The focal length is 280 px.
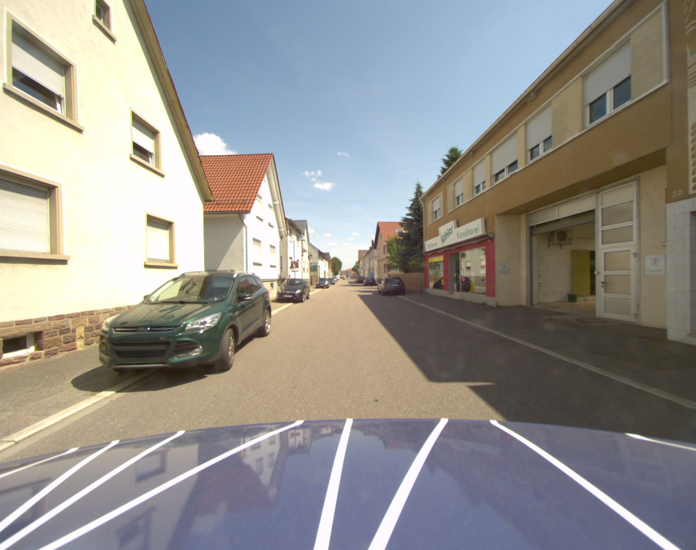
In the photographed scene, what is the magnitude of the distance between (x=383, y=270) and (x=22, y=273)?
41.6m

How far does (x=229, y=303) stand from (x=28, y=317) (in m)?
3.53

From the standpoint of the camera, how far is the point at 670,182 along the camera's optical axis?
219 inches

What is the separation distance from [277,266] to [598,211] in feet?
61.1

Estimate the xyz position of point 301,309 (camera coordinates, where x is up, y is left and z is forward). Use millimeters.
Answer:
(-1805, 2409, 14515)

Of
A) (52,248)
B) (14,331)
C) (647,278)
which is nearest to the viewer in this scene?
(14,331)

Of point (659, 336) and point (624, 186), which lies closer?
point (659, 336)

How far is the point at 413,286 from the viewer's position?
1024 inches

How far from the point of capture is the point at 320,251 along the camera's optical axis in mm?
63329

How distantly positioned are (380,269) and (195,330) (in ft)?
149

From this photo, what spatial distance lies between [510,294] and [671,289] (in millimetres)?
6433

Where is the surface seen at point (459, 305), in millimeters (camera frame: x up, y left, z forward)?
(-1524, -5452, 13705)

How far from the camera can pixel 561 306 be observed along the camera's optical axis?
1172cm

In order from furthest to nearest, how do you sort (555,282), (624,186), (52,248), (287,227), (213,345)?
(287,227) → (555,282) → (624,186) → (52,248) → (213,345)

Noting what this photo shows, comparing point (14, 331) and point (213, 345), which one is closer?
point (213, 345)

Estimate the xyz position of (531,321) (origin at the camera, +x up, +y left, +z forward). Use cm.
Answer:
(-152, -601, 911)

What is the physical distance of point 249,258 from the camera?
15.7 metres

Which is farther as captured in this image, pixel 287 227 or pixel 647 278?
pixel 287 227

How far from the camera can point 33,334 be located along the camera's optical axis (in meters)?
5.06

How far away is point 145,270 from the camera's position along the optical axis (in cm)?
786

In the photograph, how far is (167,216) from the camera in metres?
8.95

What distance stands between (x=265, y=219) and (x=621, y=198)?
56.7 ft

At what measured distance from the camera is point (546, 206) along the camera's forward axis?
10.0 metres
